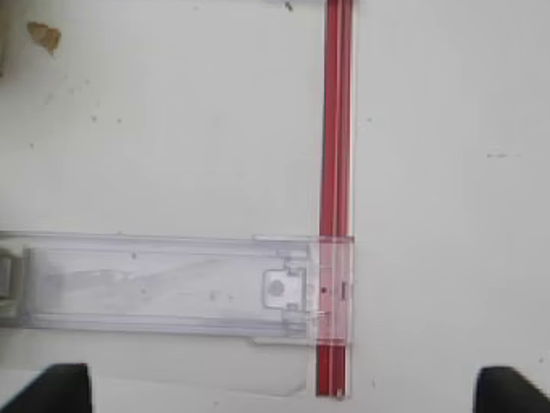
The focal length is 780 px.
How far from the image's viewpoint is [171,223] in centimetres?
28.6

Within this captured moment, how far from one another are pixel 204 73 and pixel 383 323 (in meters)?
0.113

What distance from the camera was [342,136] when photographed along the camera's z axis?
290 millimetres

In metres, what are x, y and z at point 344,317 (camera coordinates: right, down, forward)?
(0.025, 0.039, 0.278)

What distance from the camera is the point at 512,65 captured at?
0.293 m

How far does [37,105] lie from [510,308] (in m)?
0.187

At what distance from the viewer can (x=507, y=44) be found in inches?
11.60

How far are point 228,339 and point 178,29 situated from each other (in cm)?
11.7

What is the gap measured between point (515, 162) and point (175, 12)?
5.46 inches

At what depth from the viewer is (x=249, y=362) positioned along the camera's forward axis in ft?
0.910

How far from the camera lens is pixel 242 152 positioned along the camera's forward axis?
29.0 centimetres

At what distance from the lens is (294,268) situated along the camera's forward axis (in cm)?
28.2

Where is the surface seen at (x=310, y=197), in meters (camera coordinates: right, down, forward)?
(0.013, -0.003, 0.286)

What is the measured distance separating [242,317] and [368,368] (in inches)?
1.89

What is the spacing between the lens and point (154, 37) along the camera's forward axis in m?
0.298

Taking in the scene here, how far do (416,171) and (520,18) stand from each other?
0.233 feet

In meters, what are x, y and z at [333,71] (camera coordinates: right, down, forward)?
(0.022, -0.050, 0.294)

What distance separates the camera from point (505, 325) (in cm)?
27.8
